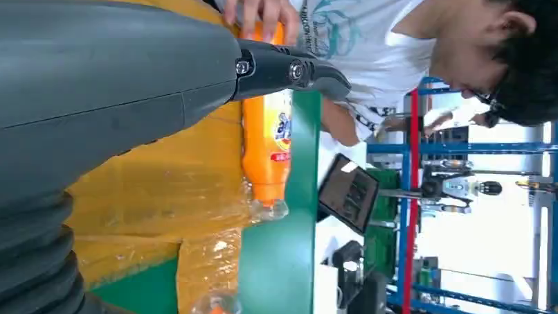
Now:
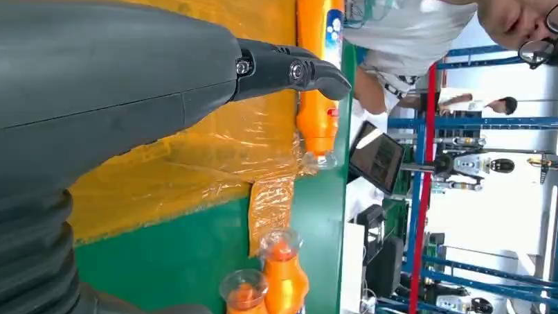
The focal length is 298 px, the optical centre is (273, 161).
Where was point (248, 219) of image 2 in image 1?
[176, 285]
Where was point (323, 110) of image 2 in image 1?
[270, 155]
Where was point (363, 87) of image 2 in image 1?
[333, 119]
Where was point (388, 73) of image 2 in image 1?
[359, 105]
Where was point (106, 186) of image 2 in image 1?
out of view
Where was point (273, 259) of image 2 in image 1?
out of view
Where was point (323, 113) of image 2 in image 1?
[270, 158]
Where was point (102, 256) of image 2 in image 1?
out of view
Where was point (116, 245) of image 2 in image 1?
out of view
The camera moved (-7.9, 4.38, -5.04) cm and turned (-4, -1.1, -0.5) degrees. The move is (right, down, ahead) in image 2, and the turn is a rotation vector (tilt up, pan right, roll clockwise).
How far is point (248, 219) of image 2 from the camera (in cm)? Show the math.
In image 1: (176, 285)
Lens distortion: small
Corrected for the turn = (176, 285) rotated by (4, 1.1, 0.5) degrees = (184, 260)
Disparity in x = 184 − 248 = -64 px
Pixels from centre = 184 − 273 = -89 px
Depth = (focal length × move right − pixels from centre × move ahead) / disparity = (298 × (-7.9) − (-89) × (-5.04)) / (-64) = (-2354.2 − 448.56) / (-64) = -2802.76 / (-64) = 43.8 cm
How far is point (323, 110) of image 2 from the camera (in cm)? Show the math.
In image 1: (270, 155)
Lens distortion: small
Corrected for the turn = (270, 155) rotated by (4, 1.1, 0.5) degrees = (276, 134)
Disparity in x = 276 − 323 = -47 px
Pixels from centre = 276 − 273 = 3 px
Depth = (focal length × move right − pixels from centre × move ahead) / disparity = (298 × (-7.9) − 3 × (-5.04)) / (-47) = (-2354.2 − (-15.12)) / (-47) = -2339.08 / (-47) = 49.8 cm
